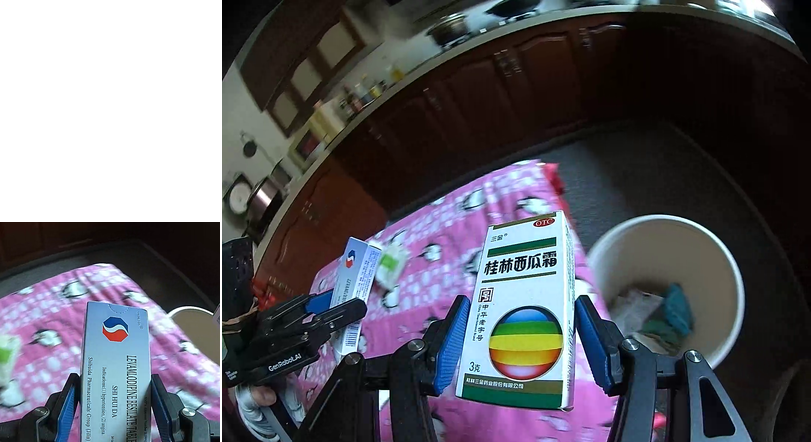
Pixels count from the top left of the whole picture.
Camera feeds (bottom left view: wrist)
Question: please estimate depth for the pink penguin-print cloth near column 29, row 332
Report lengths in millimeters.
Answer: 281 millimetres.

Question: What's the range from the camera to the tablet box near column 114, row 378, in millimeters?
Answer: 104 millimetres.

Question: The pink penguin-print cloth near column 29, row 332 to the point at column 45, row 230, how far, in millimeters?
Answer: 1036 millimetres.

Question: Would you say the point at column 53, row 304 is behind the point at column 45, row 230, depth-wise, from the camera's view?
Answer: Nope.

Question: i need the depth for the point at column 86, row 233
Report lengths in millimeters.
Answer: 1191 millimetres.

